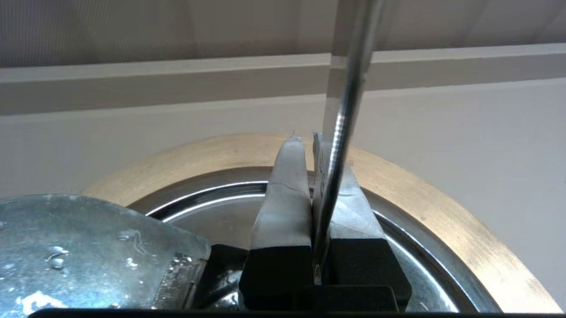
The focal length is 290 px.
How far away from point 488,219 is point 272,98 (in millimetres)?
176

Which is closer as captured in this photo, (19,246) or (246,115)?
(19,246)

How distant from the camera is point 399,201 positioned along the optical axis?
0.180 meters

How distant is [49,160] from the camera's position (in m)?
0.204

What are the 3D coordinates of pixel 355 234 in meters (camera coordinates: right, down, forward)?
(0.021, 0.022, 0.083)

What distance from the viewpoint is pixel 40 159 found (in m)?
0.204

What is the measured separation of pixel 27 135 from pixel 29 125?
1.0cm

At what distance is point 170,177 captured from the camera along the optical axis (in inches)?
7.18

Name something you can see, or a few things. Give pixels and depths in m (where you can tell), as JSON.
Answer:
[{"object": "wide bronze-toned ring", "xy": [444, 198]}, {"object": "lid", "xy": [210, 212], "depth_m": 0.172}]

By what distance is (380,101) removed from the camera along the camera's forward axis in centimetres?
24.8

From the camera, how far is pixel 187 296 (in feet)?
0.467

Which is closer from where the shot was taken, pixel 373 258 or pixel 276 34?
pixel 373 258

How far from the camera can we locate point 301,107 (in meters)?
0.240

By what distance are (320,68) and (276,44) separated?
0.145 ft

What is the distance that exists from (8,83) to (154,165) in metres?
0.136

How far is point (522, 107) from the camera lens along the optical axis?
0.247 metres

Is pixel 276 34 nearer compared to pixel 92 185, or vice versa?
pixel 92 185

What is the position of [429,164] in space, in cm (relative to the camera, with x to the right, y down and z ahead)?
(10.6, 0.4, 21.0)
